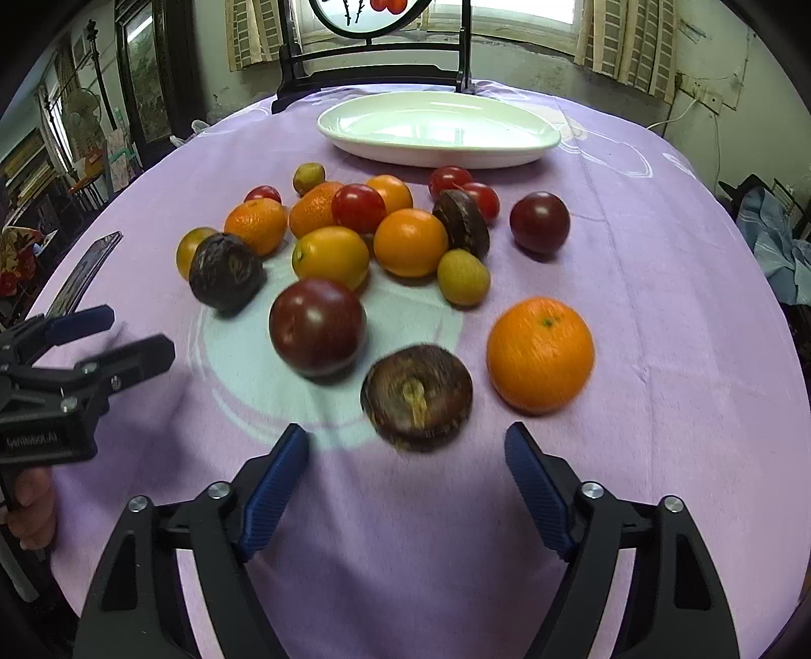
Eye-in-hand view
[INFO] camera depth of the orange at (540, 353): 10 cm
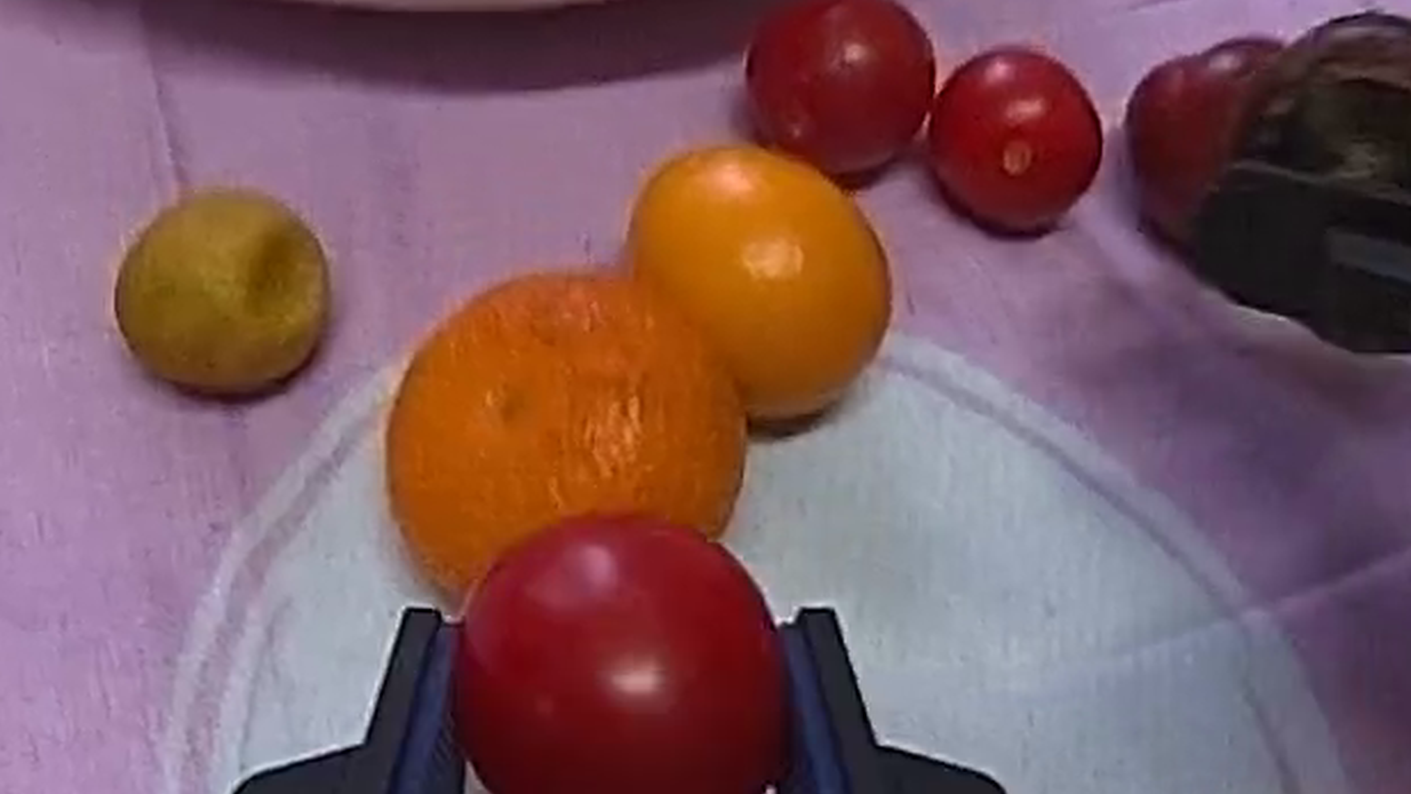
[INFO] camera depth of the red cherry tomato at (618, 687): 10 cm
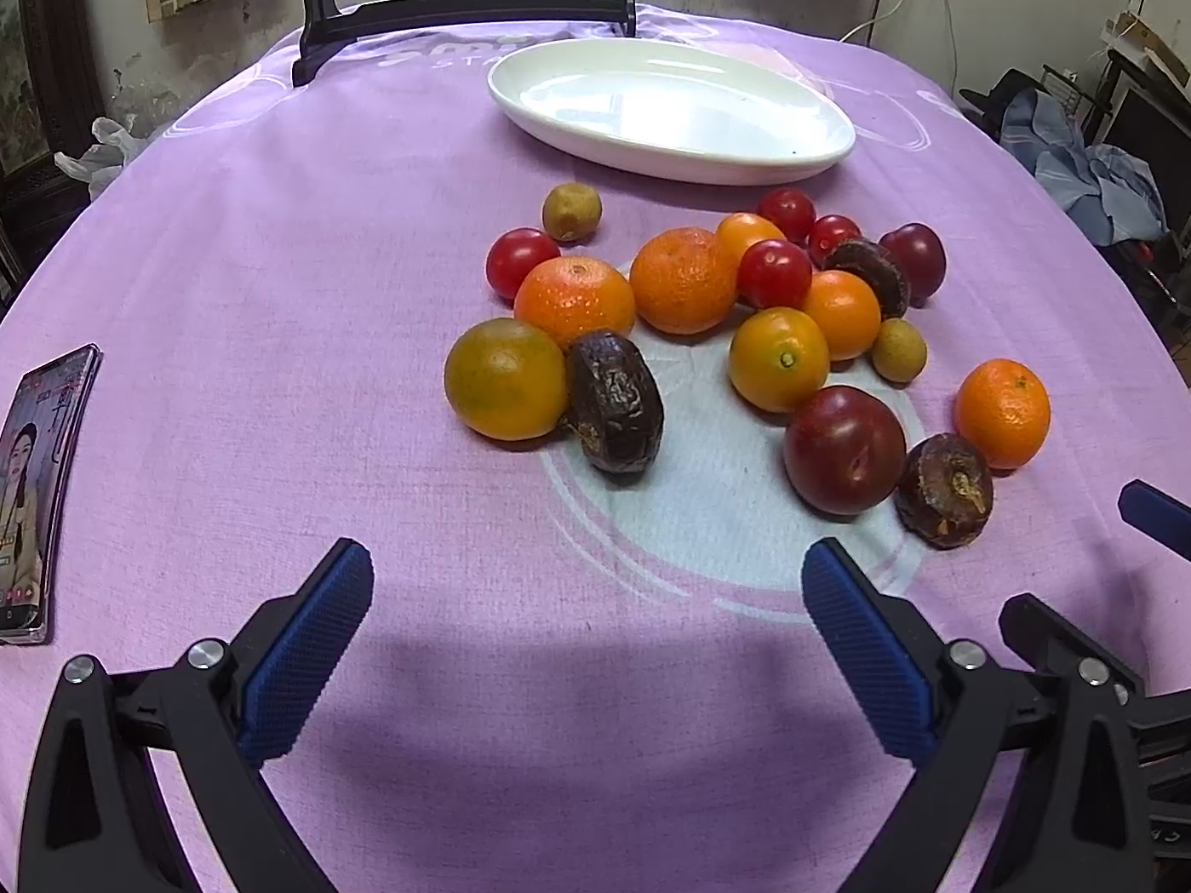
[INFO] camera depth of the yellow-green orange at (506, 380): 15 cm
